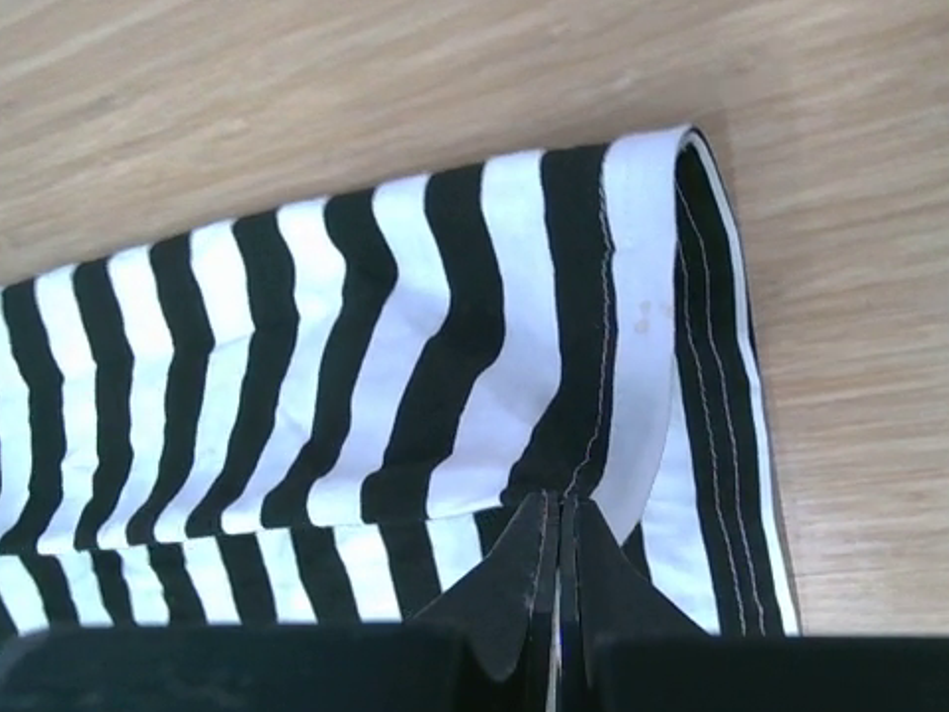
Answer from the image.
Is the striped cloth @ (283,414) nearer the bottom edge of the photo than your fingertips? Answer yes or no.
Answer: no
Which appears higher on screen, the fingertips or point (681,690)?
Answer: the fingertips
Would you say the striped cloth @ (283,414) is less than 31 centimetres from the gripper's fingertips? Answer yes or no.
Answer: yes
